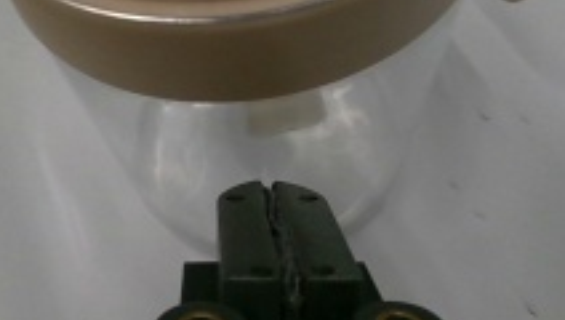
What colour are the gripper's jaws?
Very dark, almost black
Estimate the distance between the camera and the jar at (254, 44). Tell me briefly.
2.8 inches, roughly.
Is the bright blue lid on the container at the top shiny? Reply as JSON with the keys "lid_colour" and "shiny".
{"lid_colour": "tan or gold-toned, not bright blue", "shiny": true}
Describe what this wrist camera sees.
A clear, see-through container with a shiny tan or gold-toned lid sits on a pale surface. The dark jaws of a gripper, closed together, reach up from the bottom of the view in front of it. The surface has a few small dark specks on the right.
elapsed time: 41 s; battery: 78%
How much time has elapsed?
41 s
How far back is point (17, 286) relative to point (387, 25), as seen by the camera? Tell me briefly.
By about 2.7 inches.
